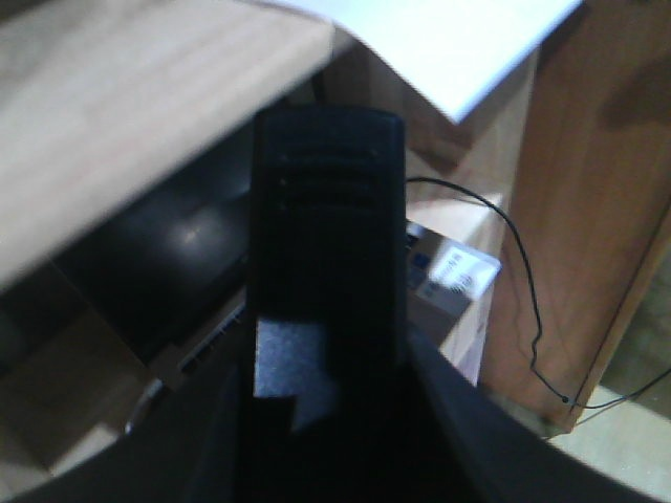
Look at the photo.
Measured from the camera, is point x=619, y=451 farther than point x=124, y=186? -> Yep.
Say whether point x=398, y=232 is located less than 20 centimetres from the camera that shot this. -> Yep.
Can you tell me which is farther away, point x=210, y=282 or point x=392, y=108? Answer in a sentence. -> Between point x=210, y=282 and point x=392, y=108, the object deeper in the scene is point x=392, y=108.
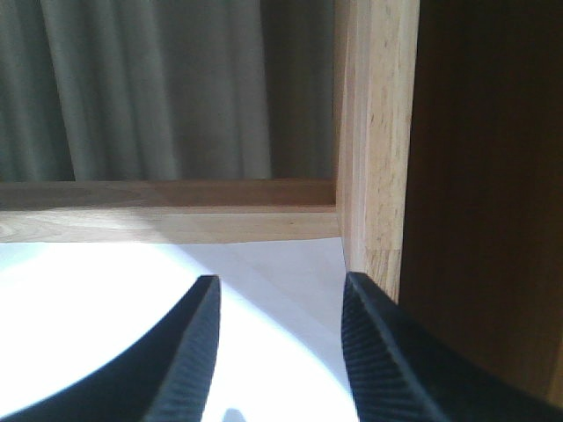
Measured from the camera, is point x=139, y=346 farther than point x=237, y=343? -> Nope.
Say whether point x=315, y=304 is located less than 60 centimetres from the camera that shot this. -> Yep.
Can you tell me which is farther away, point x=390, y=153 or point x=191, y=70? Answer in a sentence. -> Between point x=390, y=153 and point x=191, y=70, the object deeper in the scene is point x=191, y=70.
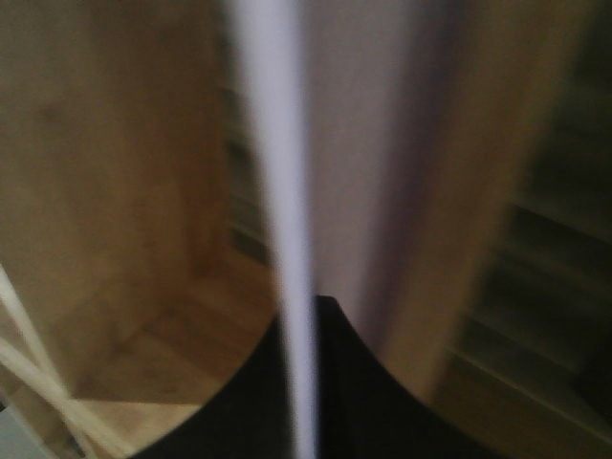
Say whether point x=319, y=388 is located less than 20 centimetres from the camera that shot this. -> Yep.
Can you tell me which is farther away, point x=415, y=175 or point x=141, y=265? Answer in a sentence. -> Between point x=415, y=175 and point x=141, y=265, the object deeper in the scene is point x=141, y=265.
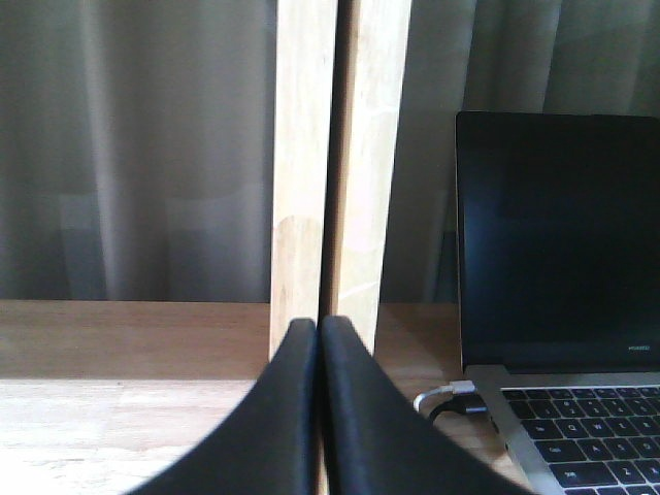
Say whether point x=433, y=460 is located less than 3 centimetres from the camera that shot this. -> Nope.
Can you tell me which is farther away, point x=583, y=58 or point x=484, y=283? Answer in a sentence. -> Between point x=583, y=58 and point x=484, y=283, the object deeper in the scene is point x=583, y=58.
